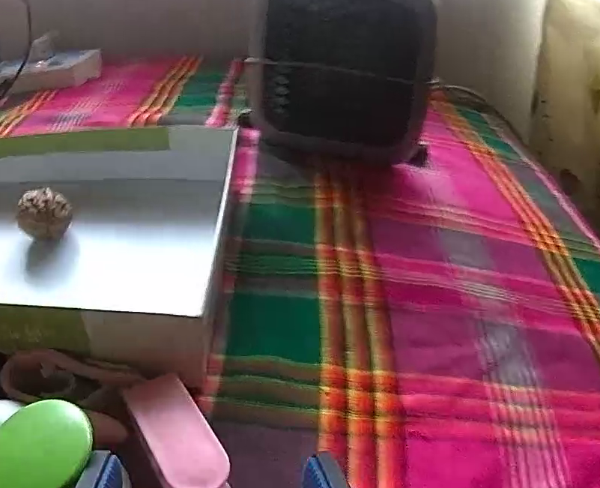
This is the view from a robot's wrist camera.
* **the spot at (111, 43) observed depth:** 56 cm
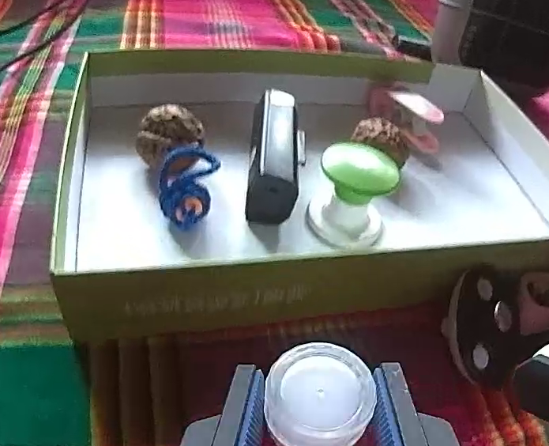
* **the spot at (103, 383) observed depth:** 15 cm
